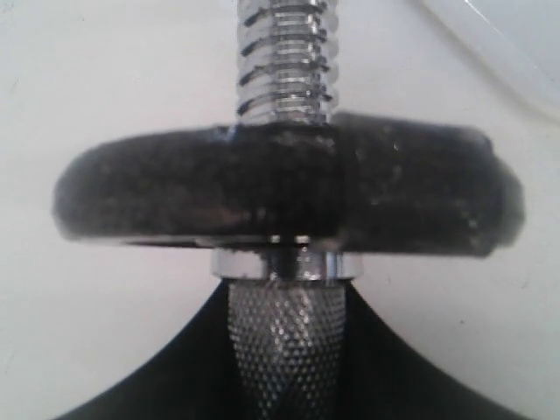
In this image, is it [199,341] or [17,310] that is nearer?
[199,341]

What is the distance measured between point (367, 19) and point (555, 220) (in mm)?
132

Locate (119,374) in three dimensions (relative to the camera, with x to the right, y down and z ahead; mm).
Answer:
(-72, 84, 198)

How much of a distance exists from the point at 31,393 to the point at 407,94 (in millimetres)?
229

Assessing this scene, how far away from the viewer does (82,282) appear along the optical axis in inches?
8.65

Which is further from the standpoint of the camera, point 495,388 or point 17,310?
point 17,310

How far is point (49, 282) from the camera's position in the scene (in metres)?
0.226

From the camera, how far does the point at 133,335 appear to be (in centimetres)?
20.4

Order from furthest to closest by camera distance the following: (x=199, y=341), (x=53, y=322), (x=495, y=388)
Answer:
1. (x=53, y=322)
2. (x=495, y=388)
3. (x=199, y=341)

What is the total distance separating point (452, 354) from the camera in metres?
0.165

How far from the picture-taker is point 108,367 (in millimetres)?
202

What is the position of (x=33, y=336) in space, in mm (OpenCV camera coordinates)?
(-123, 73, 219)

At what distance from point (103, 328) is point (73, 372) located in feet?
0.075

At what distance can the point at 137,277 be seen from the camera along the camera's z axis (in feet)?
0.694

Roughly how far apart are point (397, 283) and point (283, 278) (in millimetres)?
113

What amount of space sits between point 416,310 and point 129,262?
5.39 inches

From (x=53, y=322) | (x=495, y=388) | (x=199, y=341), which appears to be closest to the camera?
(x=199, y=341)

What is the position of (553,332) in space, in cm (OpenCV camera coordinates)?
(10.0, 5.2, 15.8)

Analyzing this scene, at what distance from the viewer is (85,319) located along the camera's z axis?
8.44 inches

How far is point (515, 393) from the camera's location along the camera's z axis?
6.09 inches

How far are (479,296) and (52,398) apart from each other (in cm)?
19.4

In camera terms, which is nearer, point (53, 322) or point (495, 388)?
point (495, 388)

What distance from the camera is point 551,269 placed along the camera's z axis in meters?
0.165
